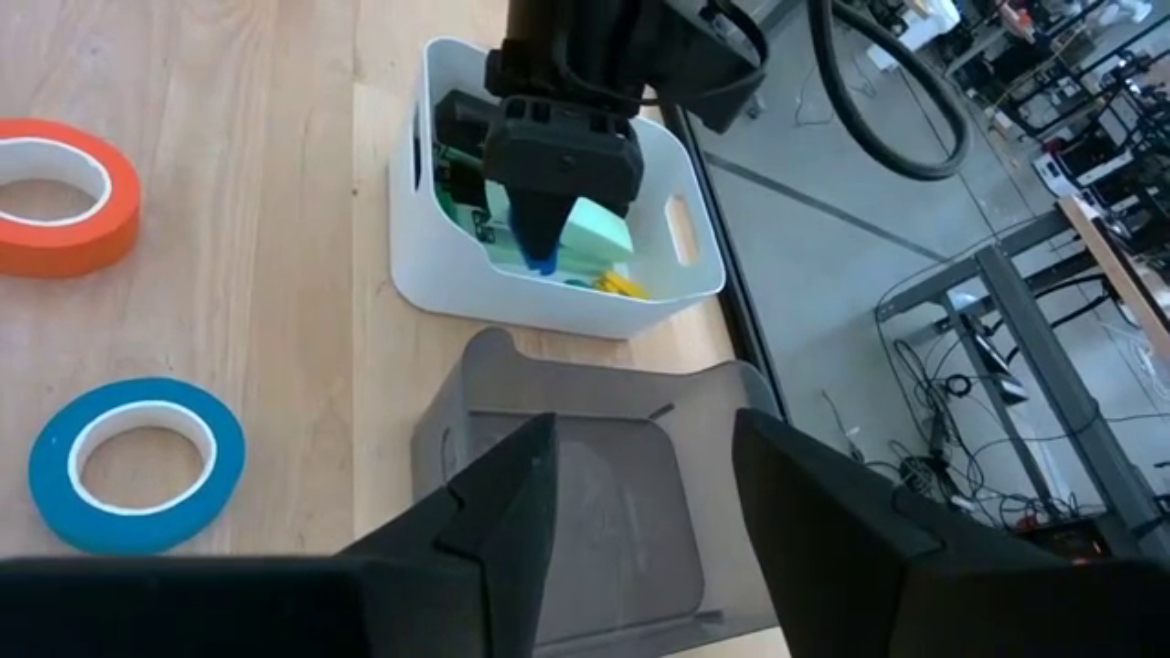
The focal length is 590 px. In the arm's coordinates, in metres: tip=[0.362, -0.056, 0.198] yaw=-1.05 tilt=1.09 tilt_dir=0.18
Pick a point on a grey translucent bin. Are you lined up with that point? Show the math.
Grey translucent bin: at (655, 591)
Where the gripper would land if it went straight down: (355, 614)
Gap right in the picture ~ 0.162 m
Gap up in the picture ~ 0.028 m
Picture right, in the arm's axes = (cos(yaw), sin(yaw)) = (cos(-1.05), sin(-1.05)) = (0.498, -0.867)
Picture up, in the arm's axes = (-sin(yaw), cos(yaw)) = (0.867, 0.498)
Move = gap right * picture right + gap up * picture up = 0.162 * (0.498, -0.867) + 0.028 * (0.867, 0.498) = (0.105, -0.127) m
Target = tip + move = (0.362, -0.056) + (0.105, -0.127) = (0.467, -0.183) m
Length of the move = sqrt(0.105**2 + (-0.127)**2) = 0.165 m
Lined up (within 0.02 m)? 0.165 >= 0.02, so no
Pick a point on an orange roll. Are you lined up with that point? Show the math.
Orange roll: at (63, 247)
Where the gripper would land if it went straight down: (355, 614)
Gap right in the picture ~ -0.147 m
Gap up in the picture ~ 0.112 m
Picture right, in the arm's axes = (cos(yaw), sin(yaw)) = (cos(-1.05), sin(-1.05)) = (0.498, -0.867)
Picture up, in the arm's axes = (-sin(yaw), cos(yaw)) = (0.867, 0.498)
Move = gap right * picture right + gap up * picture up = -0.147 * (0.498, -0.867) + 0.112 * (0.867, 0.498) = (0.024, 0.183) m
Target = tip + move = (0.362, -0.056) + (0.024, 0.183) = (0.386, 0.127) m
Length of the move = sqrt(0.024**2 + 0.183**2) = 0.185 m
Lined up (within 0.02 m)? 0.185 >= 0.02, so no
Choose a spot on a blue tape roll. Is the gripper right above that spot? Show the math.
Blue tape roll: at (172, 404)
Where the gripper would land if it went straight down: (355, 614)
Gap right in the picture ~ -0.091 m
Gap up in the picture ~ 0.060 m
Picture right, in the arm's axes = (cos(yaw), sin(yaw)) = (cos(-1.05), sin(-1.05)) = (0.498, -0.867)
Picture up, in the arm's axes = (-sin(yaw), cos(yaw)) = (0.867, 0.498)
Move = gap right * picture right + gap up * picture up = -0.091 * (0.498, -0.867) + 0.060 * (0.867, 0.498) = (0.007, 0.109) m
Target = tip + move = (0.362, -0.056) + (0.007, 0.109) = (0.369, 0.053) m
Length of the move = sqrt(0.007**2 + 0.109**2) = 0.109 m
Lined up (within 0.02 m)? 0.109 >= 0.02, so no
